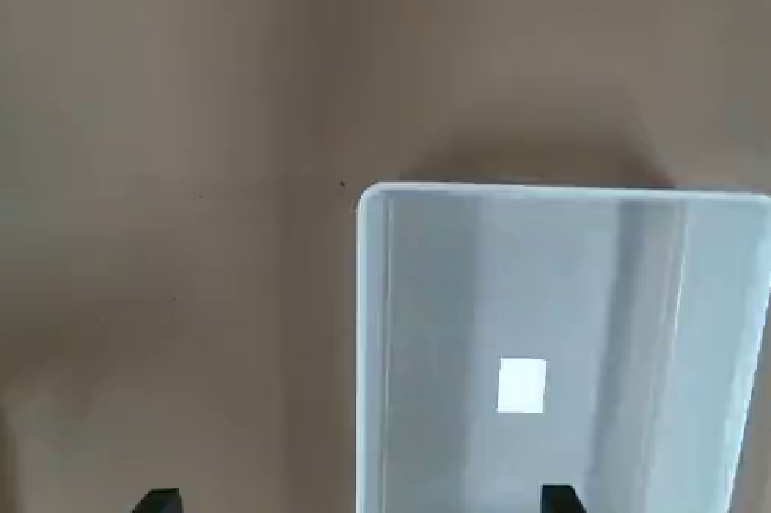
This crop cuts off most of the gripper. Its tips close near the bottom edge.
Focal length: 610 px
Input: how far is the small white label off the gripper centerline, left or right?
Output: right 3.9 in
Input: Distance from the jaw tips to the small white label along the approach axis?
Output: about 12.0 in
